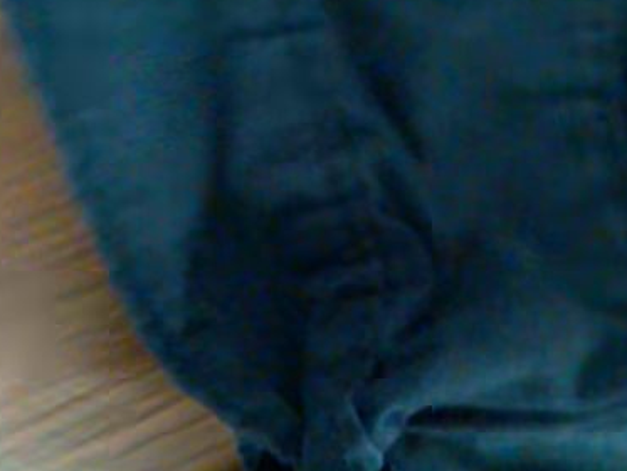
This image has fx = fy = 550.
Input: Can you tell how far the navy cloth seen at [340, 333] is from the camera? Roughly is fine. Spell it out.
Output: one hundred eleven millimetres
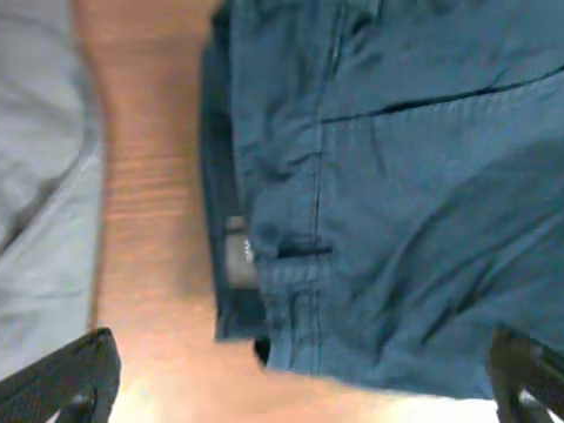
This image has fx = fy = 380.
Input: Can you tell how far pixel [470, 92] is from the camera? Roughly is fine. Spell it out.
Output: two hundred twenty-nine millimetres
